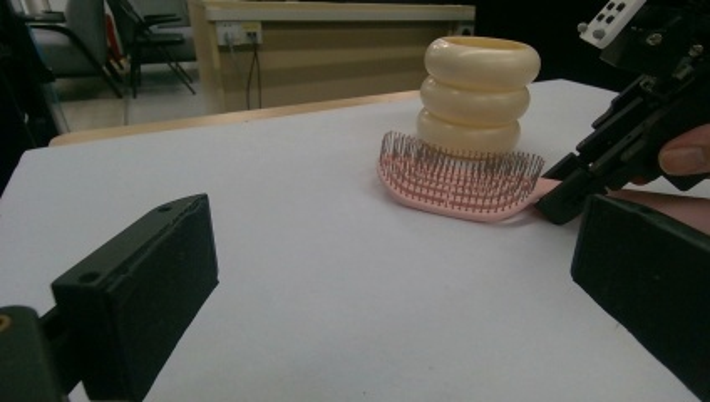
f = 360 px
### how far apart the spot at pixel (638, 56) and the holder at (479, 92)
Around 12.3 cm

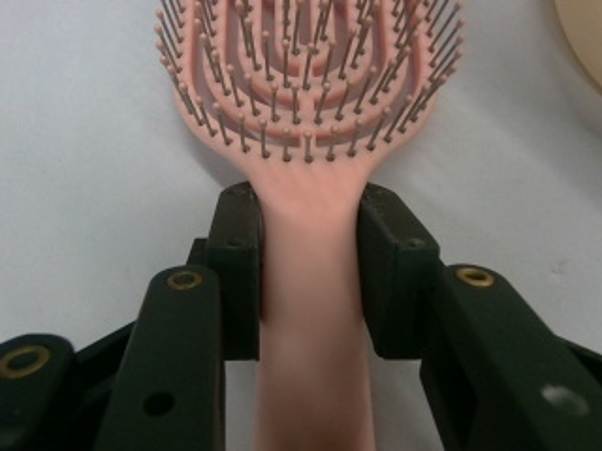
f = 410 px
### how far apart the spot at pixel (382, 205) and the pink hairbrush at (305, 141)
Around 2.3 cm

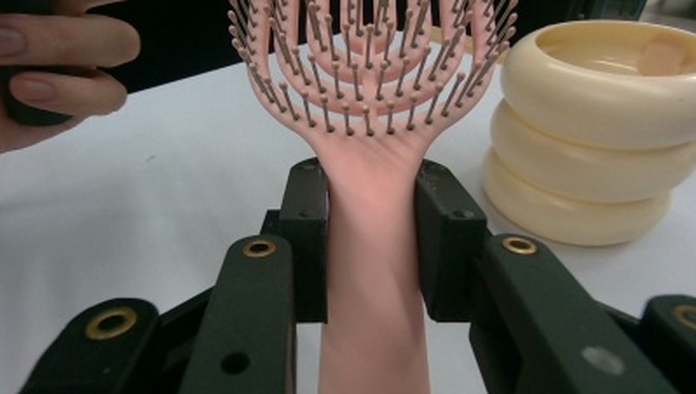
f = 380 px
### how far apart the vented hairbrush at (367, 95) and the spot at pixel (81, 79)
Around 14.6 cm

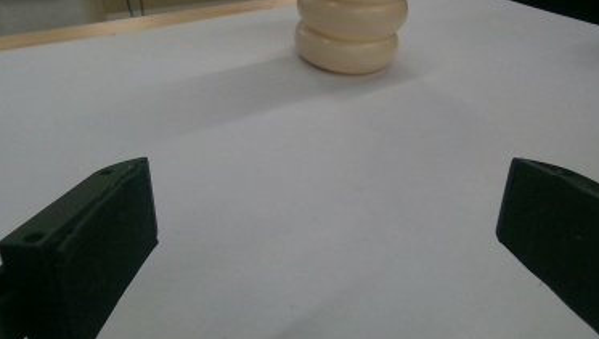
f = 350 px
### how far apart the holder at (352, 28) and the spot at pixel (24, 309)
Around 29.4 cm

